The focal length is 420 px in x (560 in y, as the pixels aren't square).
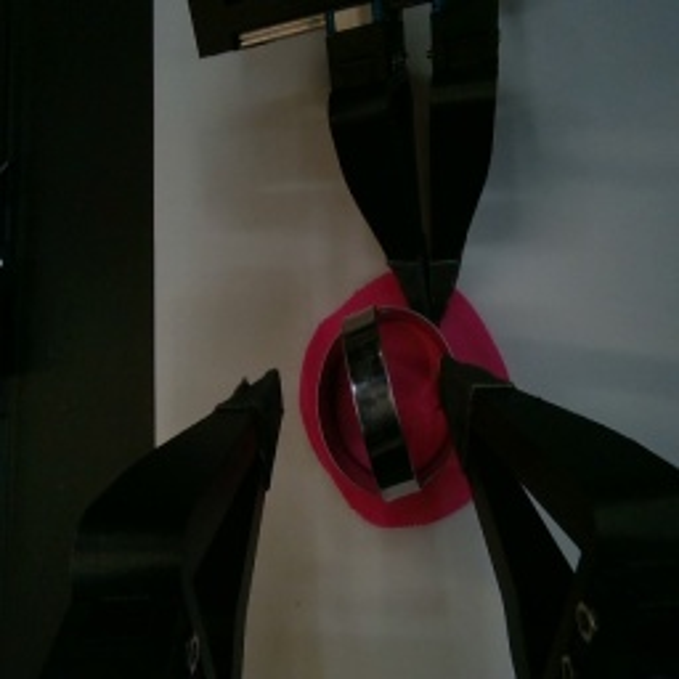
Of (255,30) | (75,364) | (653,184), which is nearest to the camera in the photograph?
(255,30)

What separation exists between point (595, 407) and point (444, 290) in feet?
0.231

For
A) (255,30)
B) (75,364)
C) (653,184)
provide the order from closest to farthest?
1. (255,30)
2. (653,184)
3. (75,364)

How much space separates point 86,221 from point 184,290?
0.214 feet

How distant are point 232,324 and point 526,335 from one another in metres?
0.129

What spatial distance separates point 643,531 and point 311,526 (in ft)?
0.435

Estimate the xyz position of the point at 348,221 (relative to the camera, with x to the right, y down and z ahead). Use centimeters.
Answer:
(0.5, -4.0, 18.8)

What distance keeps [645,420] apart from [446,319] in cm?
8.2

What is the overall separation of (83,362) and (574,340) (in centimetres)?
22.9

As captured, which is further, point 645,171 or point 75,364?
point 75,364

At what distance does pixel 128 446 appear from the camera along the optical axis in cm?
20.1

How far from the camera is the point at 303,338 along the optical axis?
187mm

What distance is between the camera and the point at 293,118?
0.644 ft

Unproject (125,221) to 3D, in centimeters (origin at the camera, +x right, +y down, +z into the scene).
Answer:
(-10.7, -4.5, 20.9)

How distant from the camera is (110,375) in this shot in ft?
0.675

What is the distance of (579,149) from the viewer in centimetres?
17.3

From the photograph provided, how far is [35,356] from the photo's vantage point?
0.215 meters

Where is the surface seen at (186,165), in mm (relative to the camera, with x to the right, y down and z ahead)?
(-74, -65, 204)

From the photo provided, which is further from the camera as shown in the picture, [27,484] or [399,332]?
[27,484]

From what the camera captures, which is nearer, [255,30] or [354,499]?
[255,30]

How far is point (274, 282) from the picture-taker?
191 millimetres

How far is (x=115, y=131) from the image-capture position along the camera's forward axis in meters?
0.214

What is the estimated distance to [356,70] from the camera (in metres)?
0.137
